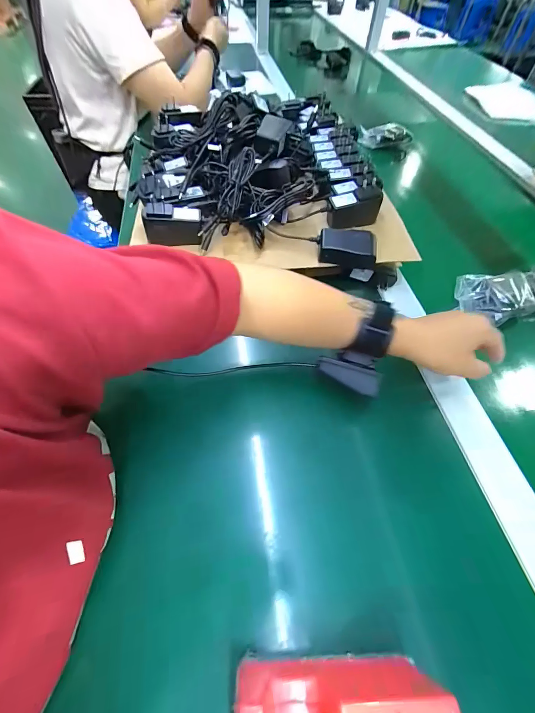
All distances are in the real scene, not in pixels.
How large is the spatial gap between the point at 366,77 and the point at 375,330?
1307 millimetres

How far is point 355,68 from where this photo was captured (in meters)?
1.10

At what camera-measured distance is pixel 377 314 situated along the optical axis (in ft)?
0.95

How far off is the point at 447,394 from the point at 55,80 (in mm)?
1017

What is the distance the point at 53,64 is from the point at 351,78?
0.98 meters

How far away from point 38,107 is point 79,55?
83.3 cm

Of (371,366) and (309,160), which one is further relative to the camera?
(309,160)

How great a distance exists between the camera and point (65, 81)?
66.3cm

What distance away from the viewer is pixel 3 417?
0.14 metres

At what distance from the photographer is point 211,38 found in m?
0.74

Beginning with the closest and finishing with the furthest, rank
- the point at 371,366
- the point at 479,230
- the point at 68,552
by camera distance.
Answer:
1. the point at 68,552
2. the point at 371,366
3. the point at 479,230

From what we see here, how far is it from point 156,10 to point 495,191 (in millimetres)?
1723

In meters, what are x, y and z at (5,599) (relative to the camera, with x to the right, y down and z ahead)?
(-0.148, 0.137, 0.169)

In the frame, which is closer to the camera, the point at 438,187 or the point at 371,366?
the point at 371,366

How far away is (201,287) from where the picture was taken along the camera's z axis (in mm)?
228

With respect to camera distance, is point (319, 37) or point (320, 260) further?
point (319, 37)

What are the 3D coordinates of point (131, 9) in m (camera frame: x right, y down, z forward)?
(-0.288, -0.733, 0.631)

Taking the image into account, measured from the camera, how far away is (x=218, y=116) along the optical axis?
1.288ft

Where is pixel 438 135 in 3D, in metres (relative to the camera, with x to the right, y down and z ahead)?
(0.448, -0.577, 0.782)

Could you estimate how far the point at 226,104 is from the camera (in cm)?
38.7

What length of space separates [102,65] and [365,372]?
0.84 meters

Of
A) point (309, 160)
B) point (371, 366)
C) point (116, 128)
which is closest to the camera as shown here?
point (371, 366)

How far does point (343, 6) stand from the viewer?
1.48m
